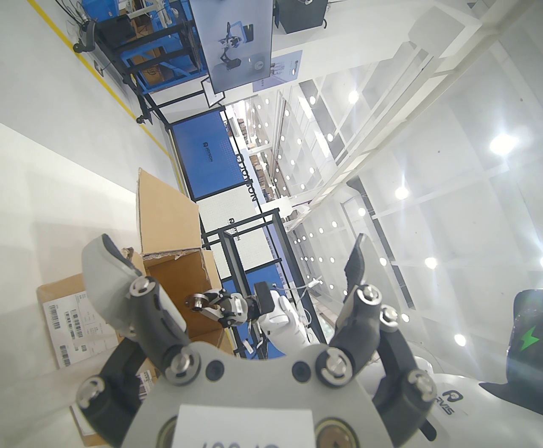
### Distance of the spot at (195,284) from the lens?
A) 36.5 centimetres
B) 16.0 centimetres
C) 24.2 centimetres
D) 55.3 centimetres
D

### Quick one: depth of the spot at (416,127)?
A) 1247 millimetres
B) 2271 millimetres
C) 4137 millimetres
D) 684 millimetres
C

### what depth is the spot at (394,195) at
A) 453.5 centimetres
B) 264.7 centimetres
A

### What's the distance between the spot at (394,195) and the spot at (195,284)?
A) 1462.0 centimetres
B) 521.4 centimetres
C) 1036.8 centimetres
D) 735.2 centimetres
B

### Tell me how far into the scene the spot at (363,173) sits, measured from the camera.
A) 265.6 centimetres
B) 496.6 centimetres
B

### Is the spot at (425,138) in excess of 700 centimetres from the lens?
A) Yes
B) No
B

